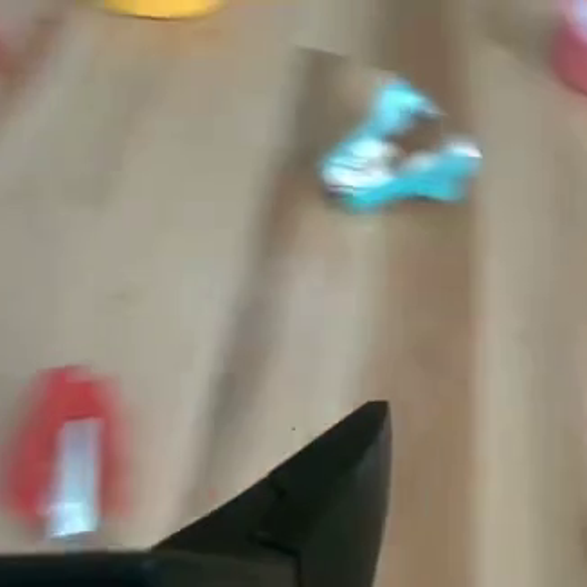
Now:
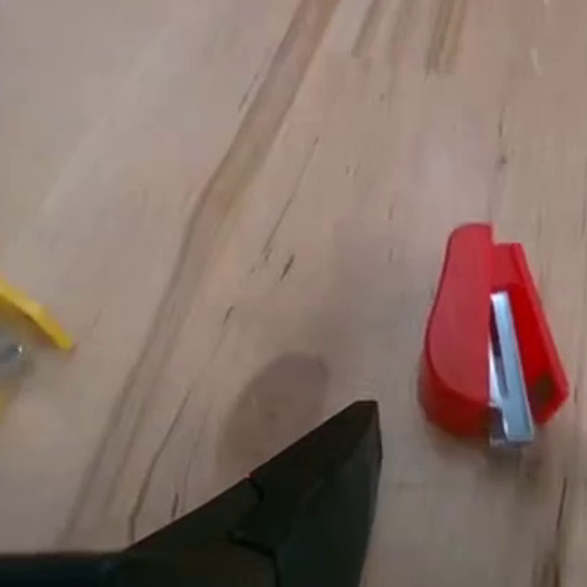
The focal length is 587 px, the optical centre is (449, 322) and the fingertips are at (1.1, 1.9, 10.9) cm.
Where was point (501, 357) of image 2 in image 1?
[64, 473]
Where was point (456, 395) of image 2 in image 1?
[21, 509]
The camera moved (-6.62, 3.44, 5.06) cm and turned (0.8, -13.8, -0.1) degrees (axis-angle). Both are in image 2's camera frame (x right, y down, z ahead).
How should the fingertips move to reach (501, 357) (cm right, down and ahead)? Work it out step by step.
Same point in image 1: (64, 473)
Lens distortion: small
With the camera's turn undone = (64, 473) rotated by (-0.8, 13.8, 0.1) degrees = (240, 464)
Disparity in x = 240 - 501 = -261 px
Pixels from centre = 240 - 449 = -209 px
Depth = (focal length * move right - pixels from centre * move ahead) / disparity = (587 * (-6.62) - (-209) * 5.06) / (-261) = (-3885.94 - (-1057.54)) / (-261) = -2828.4 / (-261) = 10.8 cm
Right of the camera = (x - centre x) * depth / focal length = (501 - 449) * 10.8 / 587 = 1.0 cm
Down from the camera = (y - centre y) * depth / focal length = (357 - 322) * 10.8 / 587 = 0.6 cm
From the fingertips = (right, down, depth) - fingertips = (1.0, 0.6, 10.8) - (1.1, 1.9, 10.9) = (-0.1, -1.3, -0.1) cm
Between the fingers? maybe
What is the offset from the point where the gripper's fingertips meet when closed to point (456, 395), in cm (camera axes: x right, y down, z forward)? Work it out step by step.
Same point in image 1: (21, 509)
Lens distortion: small
With the camera's turn undone = (21, 509) rotated by (-0.8, 13.8, 0.1) degrees = (207, 493)
Disparity in x = 207 - 456 = -249 px
Pixels from centre = 207 - 449 = -242 px
Depth = (focal length * move right - pixels from centre * move ahead) / disparity = (587 * (-6.62) - (-242) * 5.06) / (-249) = (-3885.94 - (-1224.52)) / (-249) = -2661.42 / (-249) = 10.7 cm
Right of the camera = (x - centre x) * depth / focal length = (456 - 449) * 10.7 / 587 = 0.1 cm
Down from the camera = (y - centre y) * depth / focal length = (395 - 322) * 10.7 / 587 = 1.3 cm
From the fingertips = (right, down, depth) - fingertips = (0.1, 1.3, 10.7) - (1.1, 1.9, 10.9) = (-1.0, -0.6, -0.2) cm
Between the fingers? yes
